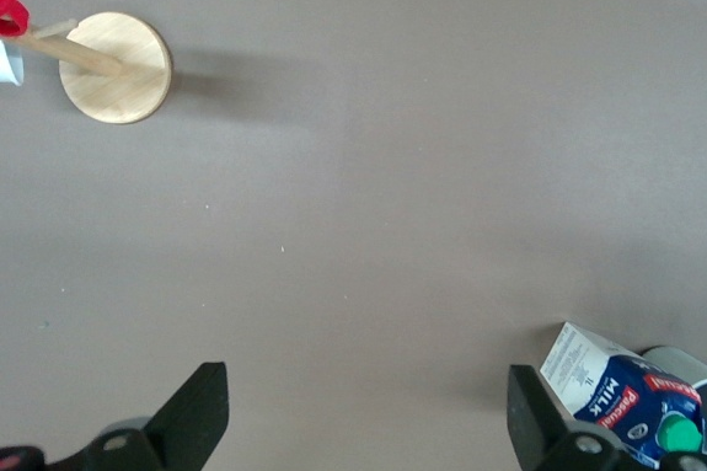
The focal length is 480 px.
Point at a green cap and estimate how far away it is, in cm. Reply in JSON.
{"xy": [679, 434], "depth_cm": 37.9}
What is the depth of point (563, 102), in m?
0.550
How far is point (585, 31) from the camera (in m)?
0.543
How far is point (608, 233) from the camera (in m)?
0.562
